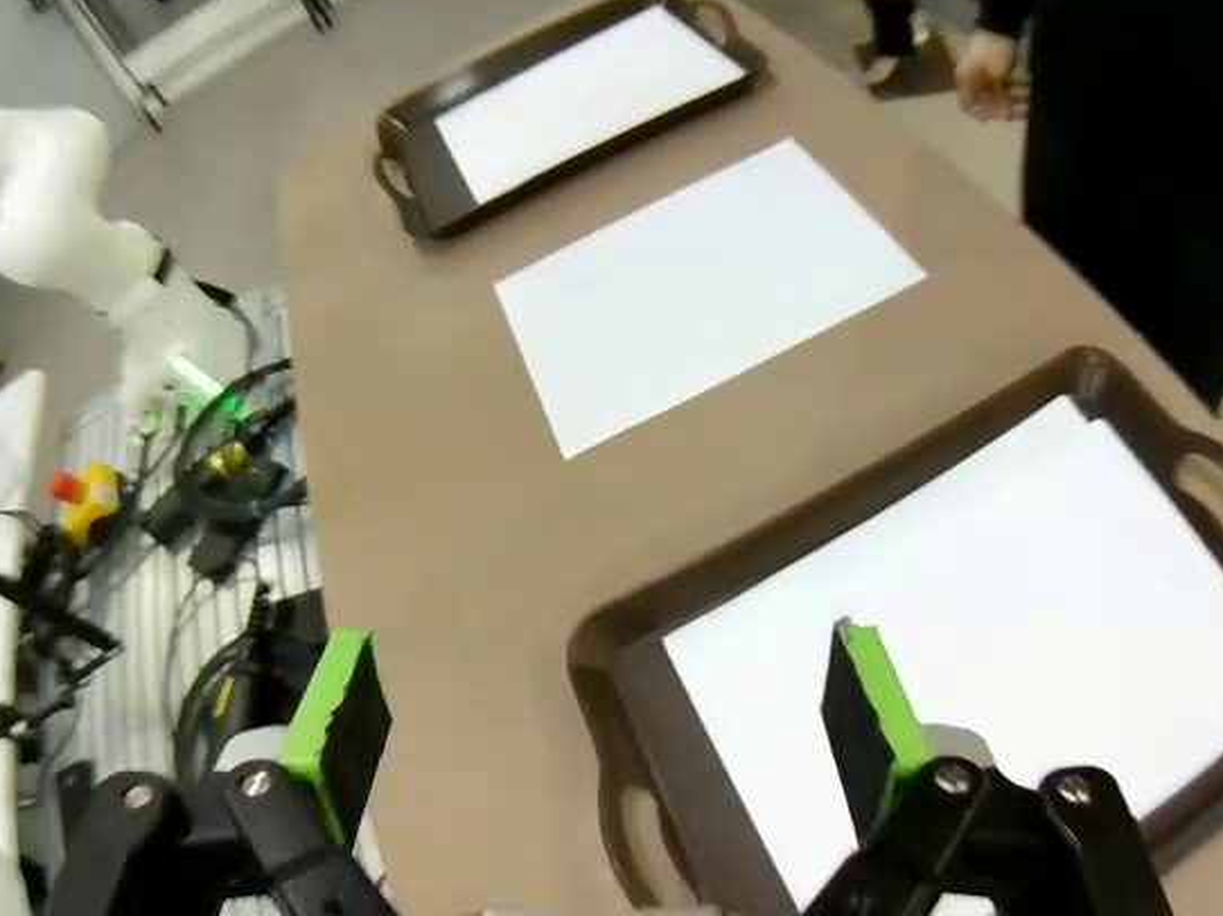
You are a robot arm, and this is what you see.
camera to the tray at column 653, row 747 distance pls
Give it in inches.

16.7 in

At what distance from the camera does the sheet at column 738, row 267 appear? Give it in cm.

61.7 cm

